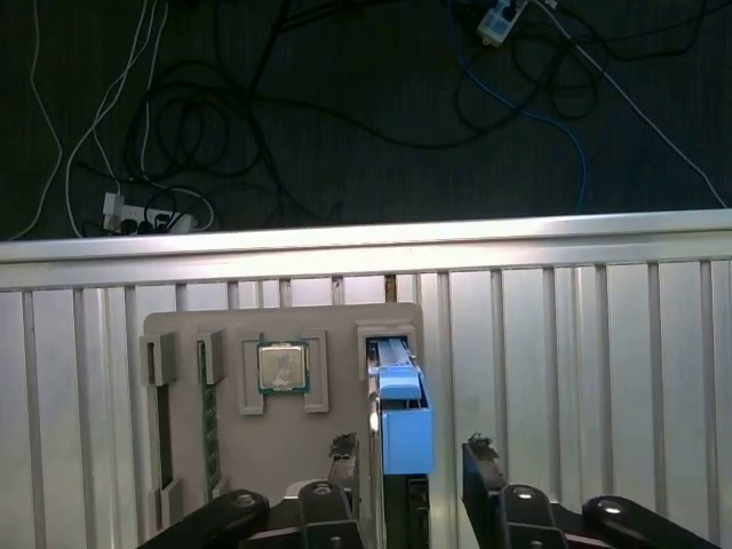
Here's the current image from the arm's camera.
What's the camera's distance to the disk at pixel <403, 429> (centimeters)? Return JSON.
Answer:
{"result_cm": 18}
i need the depth for the square processor chip at pixel <280, 368>
I need it in centimeters. Return JSON.
Answer:
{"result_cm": 32}
If I'm looking through this camera, how far away is the green memory stick at pixel <212, 424> (centimeters)? Return JSON.
Answer:
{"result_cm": 33}
Check whether the distance from the camera to the spot at pixel <117, 491> is below 77 centimeters. Return JSON.
Answer:
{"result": true}
